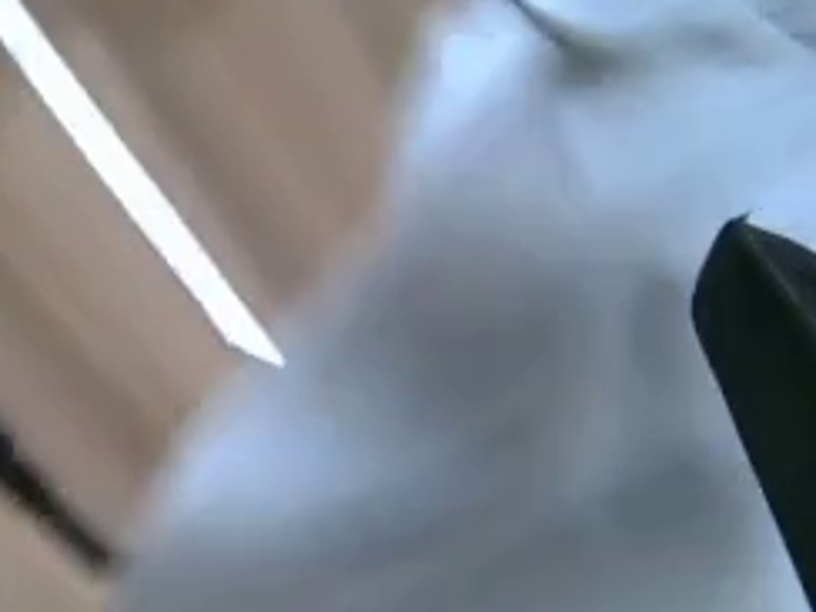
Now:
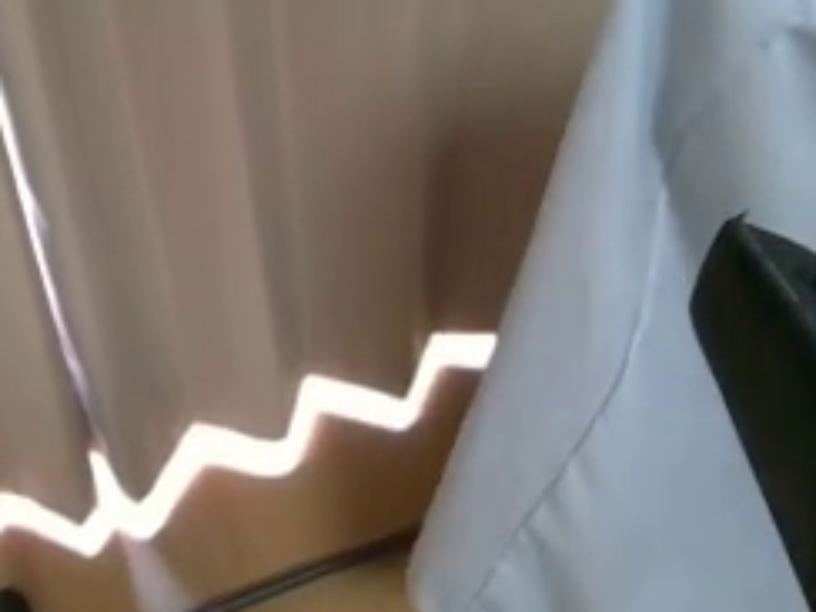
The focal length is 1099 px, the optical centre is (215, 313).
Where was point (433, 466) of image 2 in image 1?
hidden
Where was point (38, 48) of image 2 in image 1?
[218, 234]
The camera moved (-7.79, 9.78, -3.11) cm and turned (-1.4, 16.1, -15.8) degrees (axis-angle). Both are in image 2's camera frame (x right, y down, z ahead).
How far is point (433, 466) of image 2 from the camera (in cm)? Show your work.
In image 1: hidden, so can't triangulate
Depth by eye ≈ 135.0 cm
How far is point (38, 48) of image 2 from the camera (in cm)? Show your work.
In image 1: (218, 234)
Lens distortion: small
With the camera's turn undone = (218, 234) rotated by (1.4, -16.1, 15.8) degrees = (-69, 164)
Parallax in y = 164 - 48 = 116 px
Pixels from centre = 164 - 313 = -149 px
Depth = (focal length · move down - pixels from centre · move ahead) / parallax = (1099 · 9.78 - (-149) · (-3.11)) / 116 = (10748.22 - 463.39) / 116 = 10284.83 / 116 = 88.7 cm
